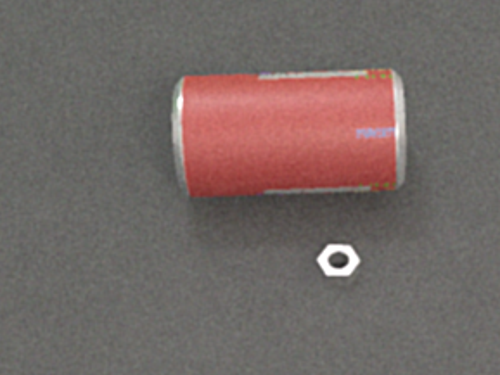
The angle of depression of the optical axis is 50 degrees.
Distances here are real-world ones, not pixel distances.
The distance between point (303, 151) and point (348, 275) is 3 inches.
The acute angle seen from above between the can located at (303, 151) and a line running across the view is 1 degree.
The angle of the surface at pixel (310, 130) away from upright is 50 degrees.
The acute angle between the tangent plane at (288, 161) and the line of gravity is 21 degrees.
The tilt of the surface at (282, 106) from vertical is 74 degrees.
